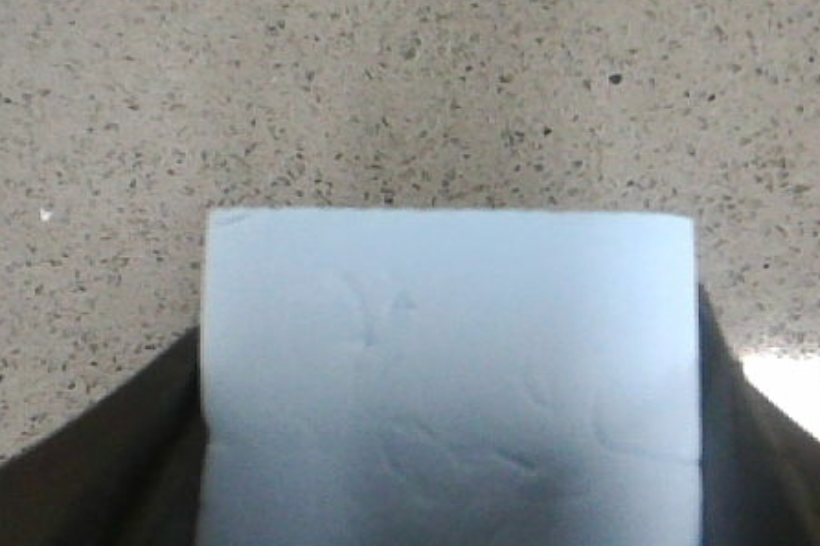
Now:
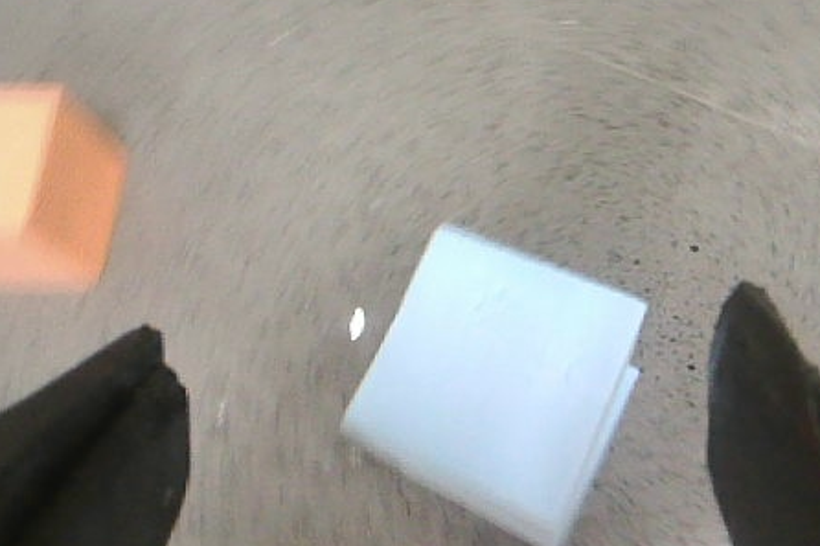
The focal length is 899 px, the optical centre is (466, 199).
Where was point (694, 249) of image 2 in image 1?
[615, 79]
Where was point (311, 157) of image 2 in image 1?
[40, 178]
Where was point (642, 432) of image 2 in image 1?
hidden
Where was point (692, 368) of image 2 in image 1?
hidden
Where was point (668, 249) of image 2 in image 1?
[581, 94]
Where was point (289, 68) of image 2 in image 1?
out of view
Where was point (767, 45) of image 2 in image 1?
out of view
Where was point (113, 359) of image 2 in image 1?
on the gripper
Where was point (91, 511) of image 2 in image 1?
on the gripper
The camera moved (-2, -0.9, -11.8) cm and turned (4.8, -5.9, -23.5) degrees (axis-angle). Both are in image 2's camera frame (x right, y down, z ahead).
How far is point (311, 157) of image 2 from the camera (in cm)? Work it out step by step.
Same point in image 1: (40, 178)
Lens distortion: small
With the camera's turn undone = (40, 178) rotated by (-4.8, 5.9, 23.5) degrees = (174, 108)
Parallax in x = 174 - 311 = -137 px
Pixels from centre = 174 - 466 = -292 px
Depth = (focal length × move right - pixels from centre × move ahead) / parallax = (899 × (-2) - (-292) × (-11.8)) / (-137) = (-1798 - 3445.6) / (-137) = -5243.6 / (-137) = 38.3 cm
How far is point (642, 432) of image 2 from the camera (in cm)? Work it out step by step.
Same point in image 1: hidden, so can't triangulate
Depth ≈ 32.6 cm
